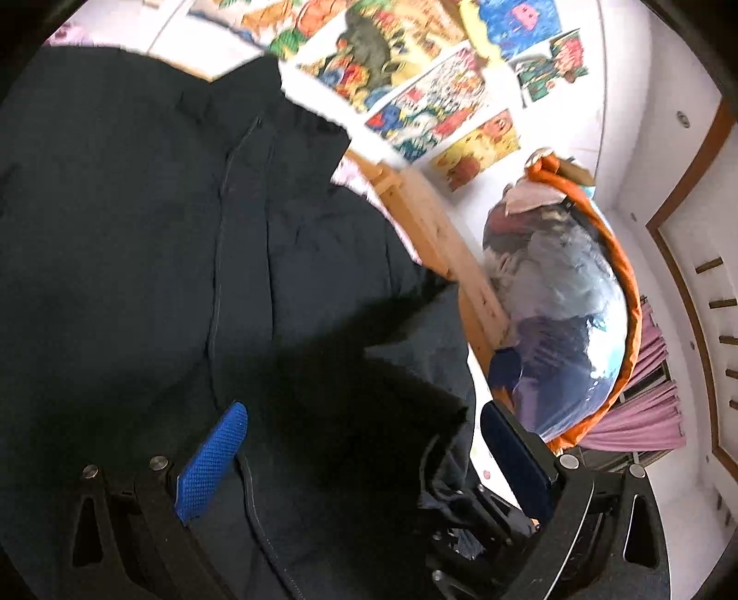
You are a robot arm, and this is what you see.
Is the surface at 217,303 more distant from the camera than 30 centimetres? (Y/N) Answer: N
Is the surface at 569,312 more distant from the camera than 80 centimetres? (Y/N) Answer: N
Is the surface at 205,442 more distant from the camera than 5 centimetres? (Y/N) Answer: Y
